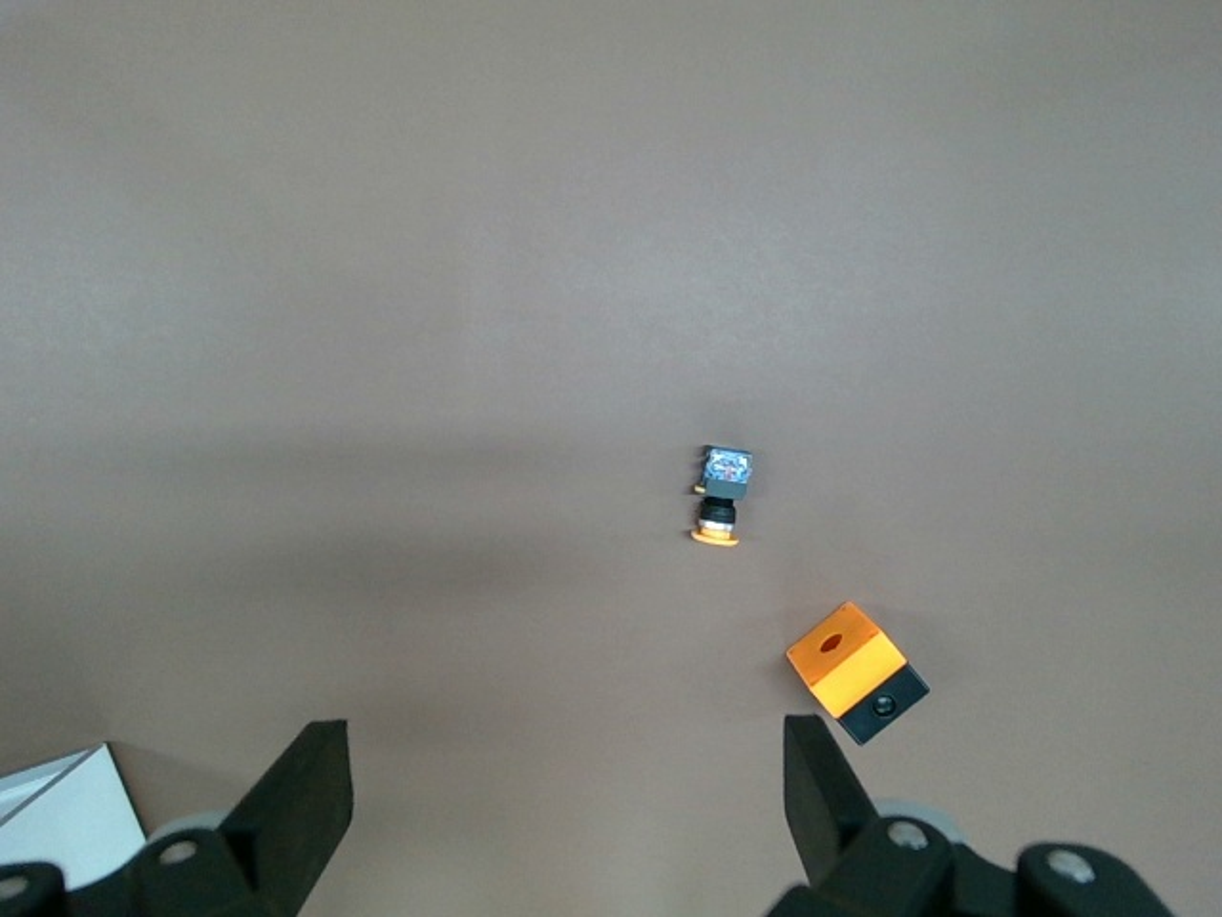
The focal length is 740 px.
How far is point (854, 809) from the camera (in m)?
0.12
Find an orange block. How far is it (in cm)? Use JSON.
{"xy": [846, 658], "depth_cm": 56.9}
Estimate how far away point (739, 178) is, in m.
0.58
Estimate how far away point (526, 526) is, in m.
0.61
